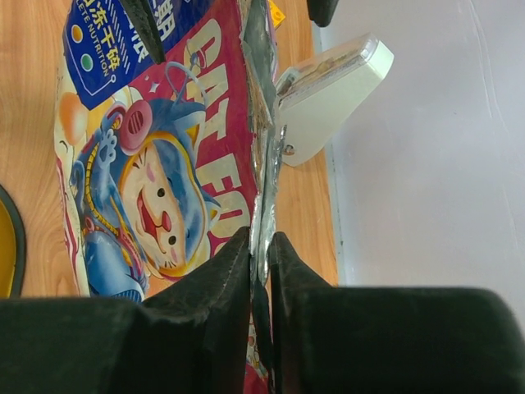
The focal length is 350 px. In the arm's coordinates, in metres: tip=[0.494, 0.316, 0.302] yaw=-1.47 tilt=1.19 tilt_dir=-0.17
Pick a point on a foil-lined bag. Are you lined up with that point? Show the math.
Foil-lined bag: at (159, 123)
Spot straight below the gripper: (131, 262)
Offset right in the picture: about -0.034 m, after correcting for the viewing angle (in raw pixels, the point is right of the landing spot)
Offset up in the picture: about 0.065 m
Picture right, in the arm's axes = (cos(yaw), sin(yaw)) = (cos(-1.47), sin(-1.47)) = (0.101, -0.995)
Picture up, in the arm's axes = (-sin(yaw), cos(yaw)) = (0.995, 0.101)
Move = offset right * picture right + offset up * picture up = -0.034 * (0.101, -0.995) + 0.065 * (0.995, 0.101) = (0.061, 0.040) m
New position = tip + move = (0.494, 0.316) + (0.061, 0.040) = (0.555, 0.356) m
Length of the move = sqrt(0.061^2 + 0.040^2) = 0.073 m
Lined up (within 0.02 m)? 0.073 >= 0.02, so no
